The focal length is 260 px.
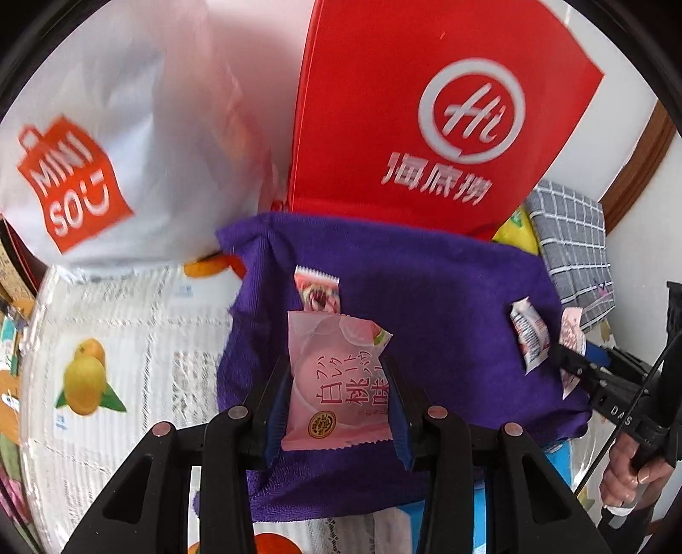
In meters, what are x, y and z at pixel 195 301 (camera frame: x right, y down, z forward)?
(-0.109, 0.004, 0.181)

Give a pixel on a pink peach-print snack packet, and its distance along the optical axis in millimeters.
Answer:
[335, 383], 107 millimeters

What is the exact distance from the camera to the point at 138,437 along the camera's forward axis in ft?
0.398

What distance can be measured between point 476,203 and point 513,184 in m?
0.043

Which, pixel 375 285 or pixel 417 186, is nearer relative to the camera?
pixel 417 186

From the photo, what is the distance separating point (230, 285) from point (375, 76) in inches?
7.02

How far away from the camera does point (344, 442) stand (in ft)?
0.322

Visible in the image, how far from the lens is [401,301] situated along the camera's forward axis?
218mm

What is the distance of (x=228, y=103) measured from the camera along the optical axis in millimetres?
125

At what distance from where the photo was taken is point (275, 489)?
0.347 feet

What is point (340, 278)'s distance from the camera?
0.216m

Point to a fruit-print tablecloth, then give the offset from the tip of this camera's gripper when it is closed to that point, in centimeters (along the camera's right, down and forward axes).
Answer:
[128,341], offset (-15.9, 0.0, 2.2)

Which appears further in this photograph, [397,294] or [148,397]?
[397,294]

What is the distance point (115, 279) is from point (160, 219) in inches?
3.96

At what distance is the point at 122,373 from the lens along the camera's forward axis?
5.50 inches

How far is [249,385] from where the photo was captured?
12.7cm

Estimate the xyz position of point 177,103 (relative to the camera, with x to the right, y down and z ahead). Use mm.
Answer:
(-78, -94, 84)

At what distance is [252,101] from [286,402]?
0.268 metres

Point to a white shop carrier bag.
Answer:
(105, 140)
